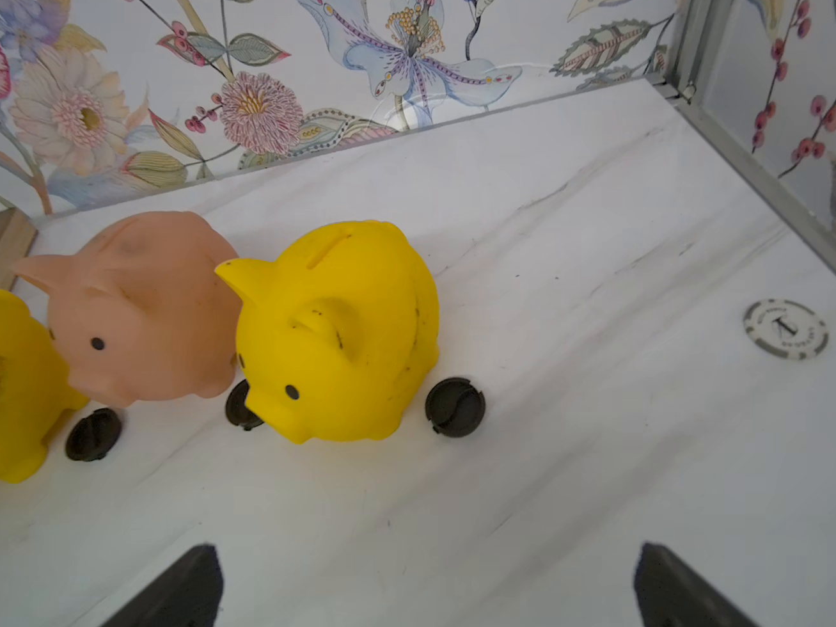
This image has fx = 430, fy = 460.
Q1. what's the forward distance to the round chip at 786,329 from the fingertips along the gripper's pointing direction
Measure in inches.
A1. approx. 6.7 in

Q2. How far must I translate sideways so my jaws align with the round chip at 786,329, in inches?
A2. right: 8.5 in

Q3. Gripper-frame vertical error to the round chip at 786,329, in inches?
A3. down: 1.1 in

